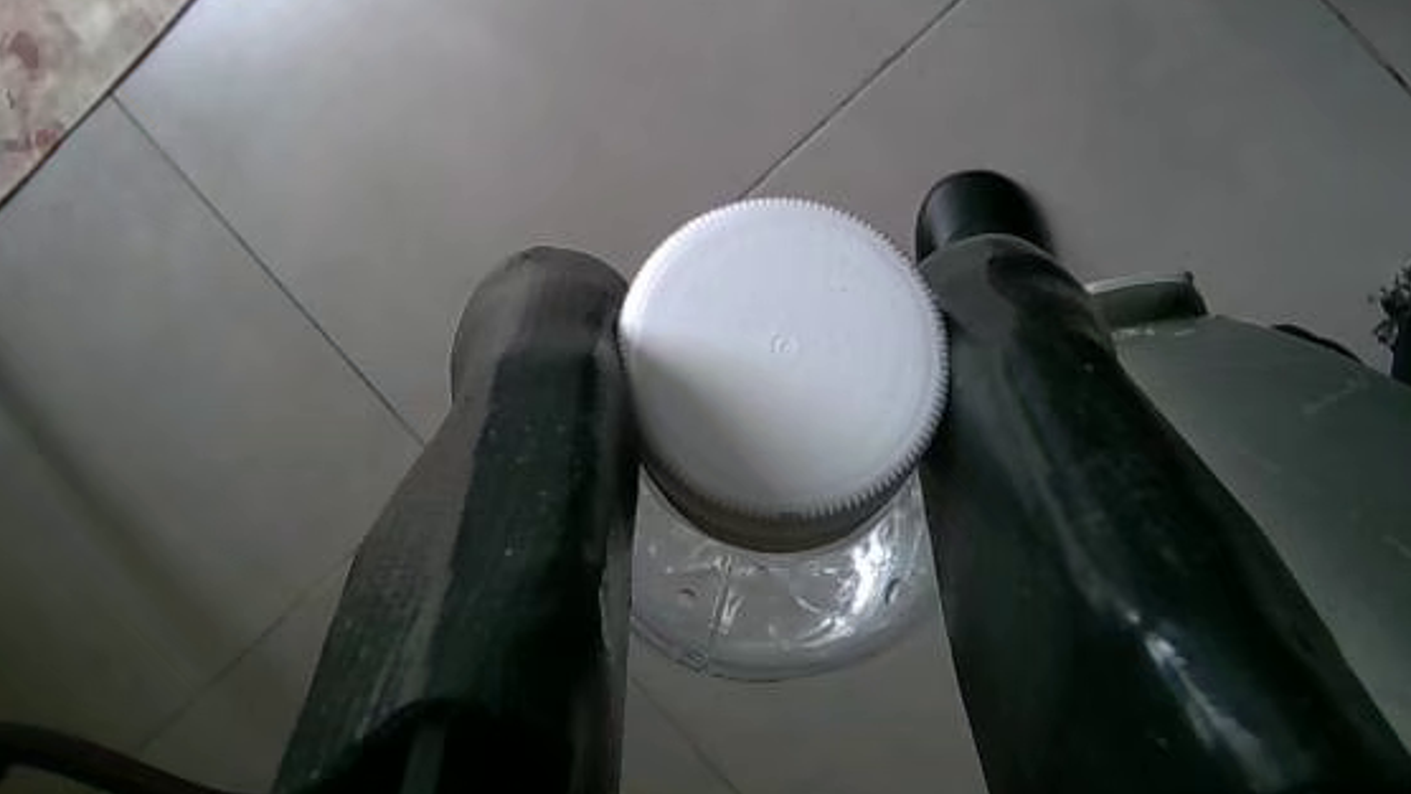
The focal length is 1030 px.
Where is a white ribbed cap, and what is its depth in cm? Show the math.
Pixel: (780, 333)
Edges: (748, 201), (830, 539)
Apparent span = sqrt((830 - 748)**2 + (539 - 201)**2) = 348 px
Physical span ~ 2.9 cm
Depth = focal length * physical span / apparent span = 1030 * 2.9 / 348 = 8.6 cm
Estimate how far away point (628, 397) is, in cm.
7.8
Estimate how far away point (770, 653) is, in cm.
11.3
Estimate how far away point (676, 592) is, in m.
0.104
